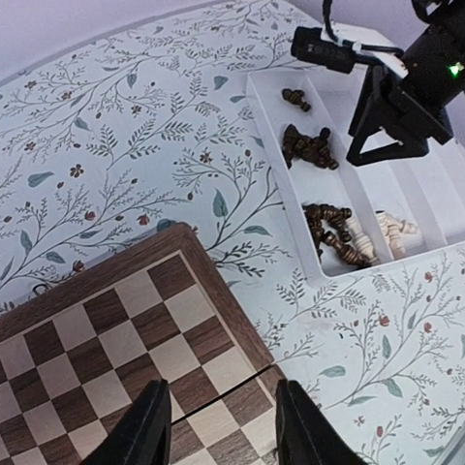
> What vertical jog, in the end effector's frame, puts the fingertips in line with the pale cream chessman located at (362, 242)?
down by 5.9cm
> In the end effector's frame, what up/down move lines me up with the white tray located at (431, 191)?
down by 2.7cm
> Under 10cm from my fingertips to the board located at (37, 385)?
no
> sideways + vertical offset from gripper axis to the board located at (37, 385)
left by 15.0cm and down by 12.0cm
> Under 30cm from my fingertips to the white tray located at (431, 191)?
no
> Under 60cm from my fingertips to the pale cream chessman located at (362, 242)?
yes
